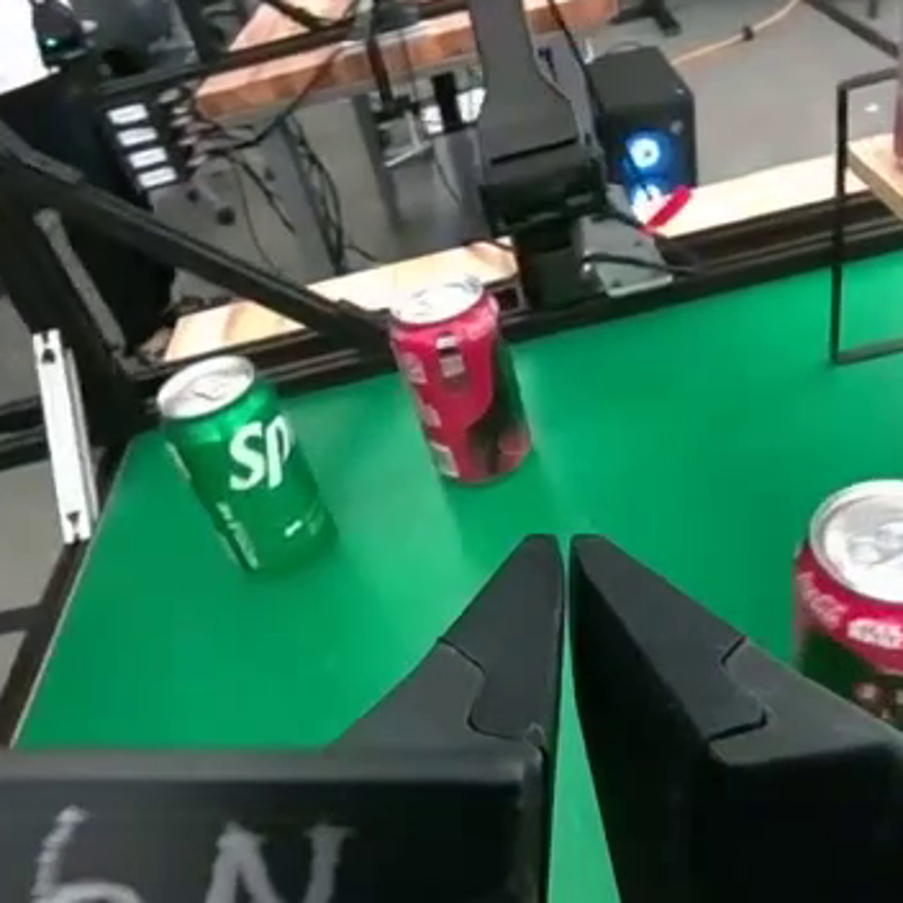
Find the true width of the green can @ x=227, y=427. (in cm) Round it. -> 6
